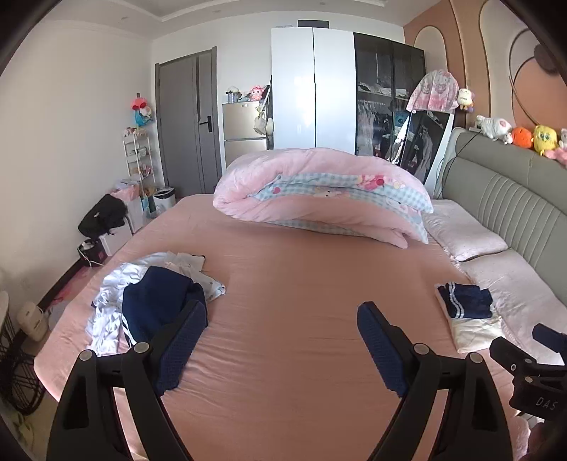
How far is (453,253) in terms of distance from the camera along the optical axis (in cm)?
77.1

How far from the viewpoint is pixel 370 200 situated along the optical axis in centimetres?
82.1

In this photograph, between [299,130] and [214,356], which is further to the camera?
[299,130]

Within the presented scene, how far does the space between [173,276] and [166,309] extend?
0.103 metres

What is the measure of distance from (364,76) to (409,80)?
0.539m

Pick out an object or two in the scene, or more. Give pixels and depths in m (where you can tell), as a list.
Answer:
- folded navy garment (464, 305): 0.467 m
- pink bed sheet (294, 283): 0.673 m
- pale pillow (514, 287)
- rolled pink duvet (319, 188): 0.865 m
- folded cream garment (475, 333)

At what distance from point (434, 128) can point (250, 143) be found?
2.071m

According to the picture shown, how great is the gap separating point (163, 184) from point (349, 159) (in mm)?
2586

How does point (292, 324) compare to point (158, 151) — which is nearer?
point (292, 324)

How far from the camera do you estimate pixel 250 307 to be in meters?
0.585

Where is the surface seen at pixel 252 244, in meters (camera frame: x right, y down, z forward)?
(-0.117, 0.015, 0.863)

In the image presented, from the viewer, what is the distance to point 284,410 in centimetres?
34.2

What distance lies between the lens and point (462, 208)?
3.555 ft

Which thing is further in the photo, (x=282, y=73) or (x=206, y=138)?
(x=206, y=138)

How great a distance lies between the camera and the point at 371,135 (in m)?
1.913

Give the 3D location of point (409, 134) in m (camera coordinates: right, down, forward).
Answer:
(1.354, -1.138, 1.877)

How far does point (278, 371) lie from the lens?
1.383ft

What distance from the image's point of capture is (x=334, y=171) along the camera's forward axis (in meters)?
0.832
